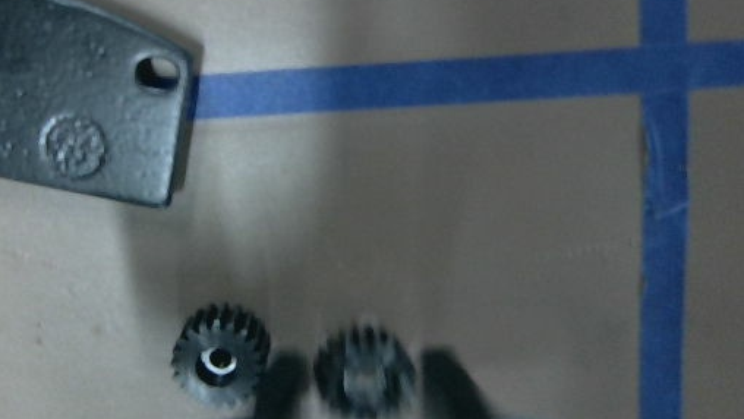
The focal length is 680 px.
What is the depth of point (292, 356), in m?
0.165
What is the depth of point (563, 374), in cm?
16.3
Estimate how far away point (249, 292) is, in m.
0.163
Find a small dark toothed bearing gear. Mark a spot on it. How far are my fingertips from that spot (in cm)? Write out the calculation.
Where the fingertips would meet: pixel (359, 388), depth ≈ 16.0 cm
Small dark toothed bearing gear: pixel (223, 346), depth ≈ 15.6 cm
Ahead = object depth - fingertip depth = 15.6 - 16.0 = -0.4 cm
Right of the fingertips ≈ -3.2 cm
Down from the fingertips ≈ -1.1 cm
Straight-line distance = √(ahead² + right² + down²) = √((-0.4)² + (-3.2)² + (-1.1)²) = 3.4 cm
